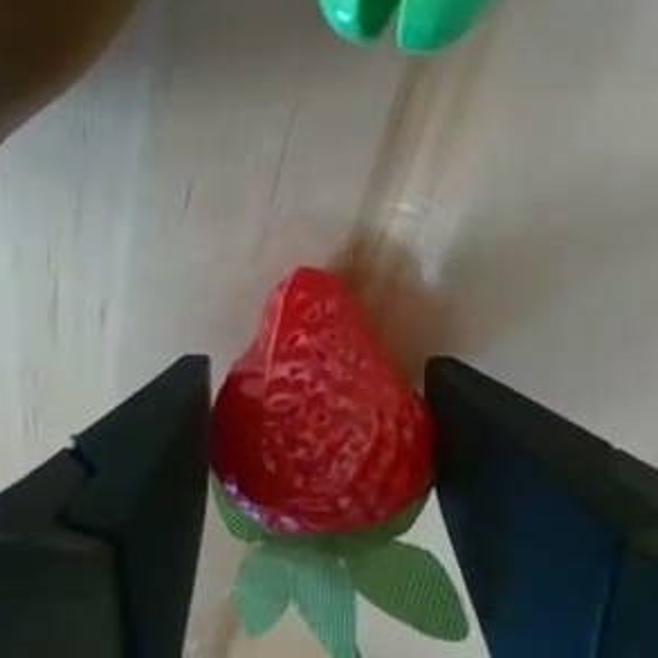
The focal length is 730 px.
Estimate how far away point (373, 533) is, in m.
0.09
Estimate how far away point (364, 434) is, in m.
0.09
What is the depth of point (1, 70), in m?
0.07
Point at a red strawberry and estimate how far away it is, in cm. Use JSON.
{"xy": [322, 432], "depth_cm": 9.3}
